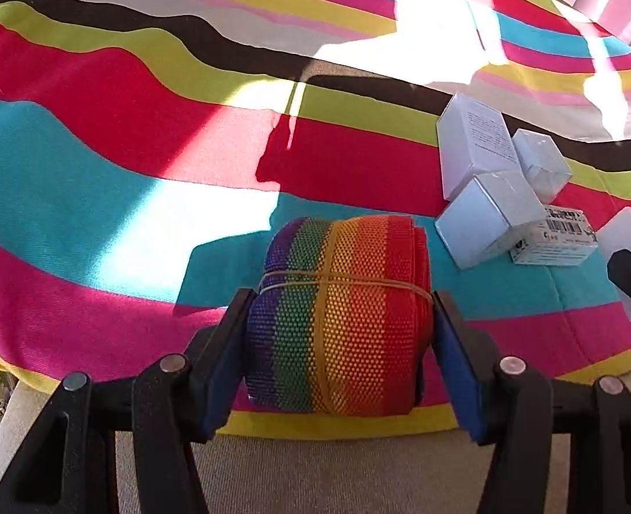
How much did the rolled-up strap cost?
The photo doesn't show what the strap cost, so I can't tell.
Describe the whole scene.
A black gripper is closed around a rolled rainbow-colored woven strap held with rubber bands. Beneath it is a cloth with wide, colorful stripes, and a few small pale boxes sit off to the right. Bright sunlight and shadows fall across the cloth.
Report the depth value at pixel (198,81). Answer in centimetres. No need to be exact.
20 cm
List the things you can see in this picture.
I can see a rolled rainbow strap with rubber bands, a black gripper, some small pale boxes and a striped cloth.
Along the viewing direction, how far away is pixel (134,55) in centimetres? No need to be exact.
17 cm
